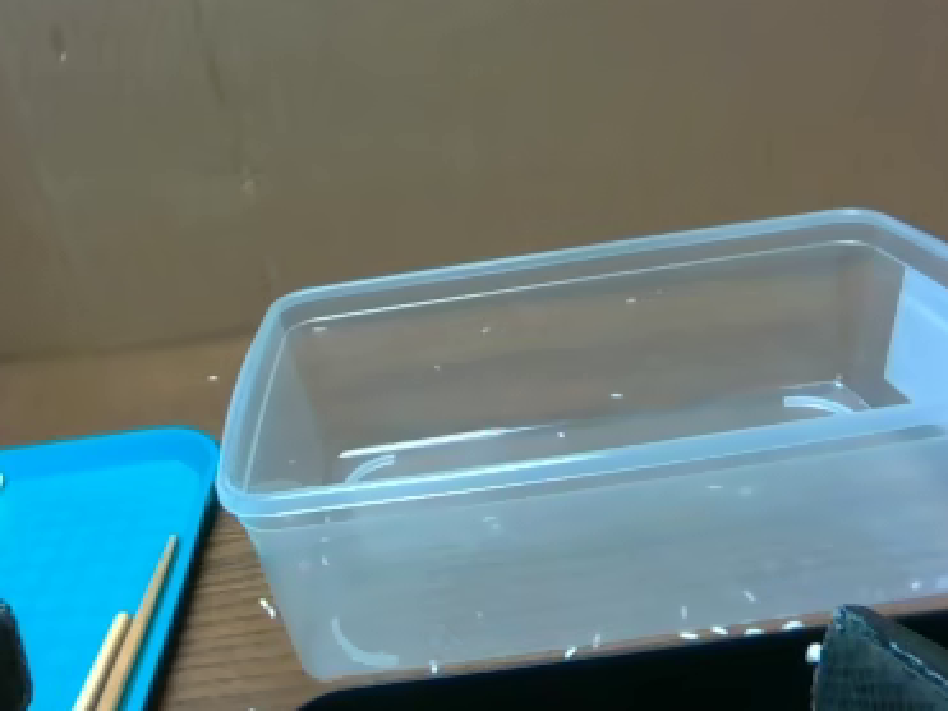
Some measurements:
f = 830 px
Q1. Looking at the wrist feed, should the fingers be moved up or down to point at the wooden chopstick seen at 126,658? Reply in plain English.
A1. Shift down, then it points at the wooden chopstick seen at 126,658.

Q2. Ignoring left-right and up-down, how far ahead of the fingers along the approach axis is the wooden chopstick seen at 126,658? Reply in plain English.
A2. The wooden chopstick seen at 126,658: 18.6 cm.

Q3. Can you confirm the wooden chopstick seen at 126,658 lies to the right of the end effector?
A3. No.

